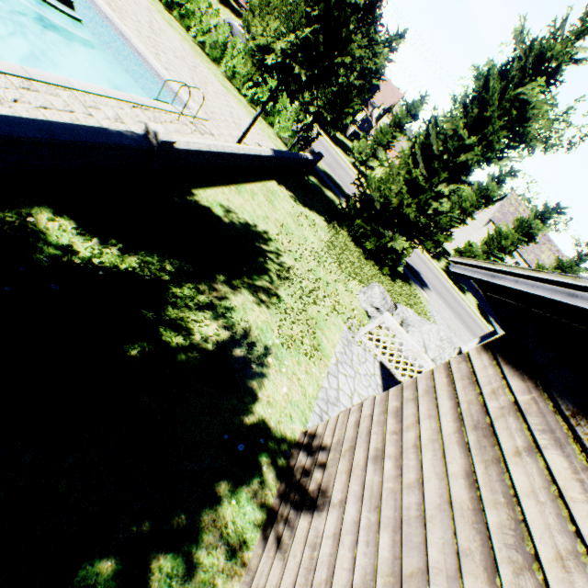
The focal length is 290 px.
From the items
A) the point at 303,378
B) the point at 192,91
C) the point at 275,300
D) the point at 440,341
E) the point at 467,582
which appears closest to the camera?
the point at 467,582

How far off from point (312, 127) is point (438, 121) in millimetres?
5704

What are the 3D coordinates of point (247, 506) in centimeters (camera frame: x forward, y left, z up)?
(378, 60, -273)

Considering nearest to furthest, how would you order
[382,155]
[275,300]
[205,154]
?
[275,300] < [205,154] < [382,155]

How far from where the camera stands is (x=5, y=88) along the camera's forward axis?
503 cm

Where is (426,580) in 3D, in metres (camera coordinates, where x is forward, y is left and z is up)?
(2.01, -0.91, -1.95)

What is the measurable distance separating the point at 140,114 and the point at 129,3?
9148 mm

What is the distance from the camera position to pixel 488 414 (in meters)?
2.68

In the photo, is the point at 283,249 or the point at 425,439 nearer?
the point at 425,439

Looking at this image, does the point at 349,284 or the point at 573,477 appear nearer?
the point at 573,477

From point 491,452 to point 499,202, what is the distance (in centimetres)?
5096

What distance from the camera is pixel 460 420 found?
112 inches

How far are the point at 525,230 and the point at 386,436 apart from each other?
34.4 m

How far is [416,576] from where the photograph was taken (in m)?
2.07

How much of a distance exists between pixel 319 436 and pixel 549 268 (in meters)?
36.3

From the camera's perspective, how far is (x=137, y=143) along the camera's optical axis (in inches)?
211

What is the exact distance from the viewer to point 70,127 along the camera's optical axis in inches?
170

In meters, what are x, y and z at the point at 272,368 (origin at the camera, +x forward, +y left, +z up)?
(5.54, 0.41, -1.41)

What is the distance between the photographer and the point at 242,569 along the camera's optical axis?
3342 millimetres

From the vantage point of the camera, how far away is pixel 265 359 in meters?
5.55

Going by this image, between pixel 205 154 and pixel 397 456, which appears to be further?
pixel 205 154

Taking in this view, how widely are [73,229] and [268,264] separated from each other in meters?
4.25

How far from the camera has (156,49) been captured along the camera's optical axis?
11258 millimetres
